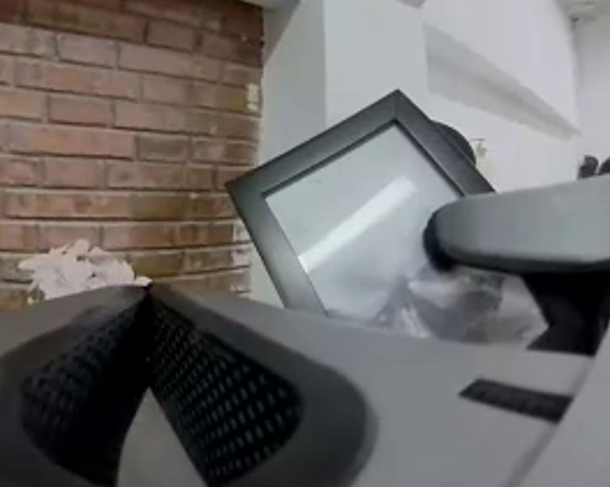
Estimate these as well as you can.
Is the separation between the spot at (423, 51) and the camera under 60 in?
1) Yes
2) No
1) Yes
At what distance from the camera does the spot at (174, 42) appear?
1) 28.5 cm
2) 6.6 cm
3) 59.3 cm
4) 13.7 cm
3) 59.3 cm
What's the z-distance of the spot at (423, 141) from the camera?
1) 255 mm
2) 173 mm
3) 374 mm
2) 173 mm
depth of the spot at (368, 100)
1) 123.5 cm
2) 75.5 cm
2) 75.5 cm
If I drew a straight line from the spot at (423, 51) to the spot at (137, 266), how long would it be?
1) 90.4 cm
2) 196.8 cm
1) 90.4 cm
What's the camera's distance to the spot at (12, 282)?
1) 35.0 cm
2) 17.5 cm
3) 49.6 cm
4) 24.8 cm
3) 49.6 cm
